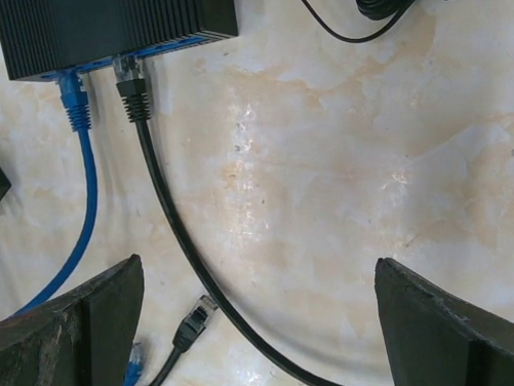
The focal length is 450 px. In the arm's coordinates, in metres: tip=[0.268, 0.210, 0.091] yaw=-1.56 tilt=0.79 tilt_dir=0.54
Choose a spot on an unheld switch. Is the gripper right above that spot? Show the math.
Unheld switch: at (102, 2)
Spot straight below the gripper: (333, 218)
Offset right in the picture ≈ -0.110 m
Offset up in the picture ≈ 0.102 m
Picture right, in the arm's axes = (cos(yaw), sin(yaw)) = (cos(-1.56), sin(-1.56)) = (0.011, -1.000)
Picture up, in the arm's axes = (-sin(yaw), cos(yaw)) = (1.000, 0.011)
Move = offset right × picture right + offset up × picture up = -0.110 × (0.011, -1.000) + 0.102 × (1.000, 0.011) = (0.101, 0.111) m
New position = tip + move = (0.268, 0.210) + (0.101, 0.111) = (0.369, 0.321) m
Distance to move = √(0.101² + 0.111²) = 0.150 m
Lined up (within 0.02 m)? 0.150 ≥ 0.02, so no
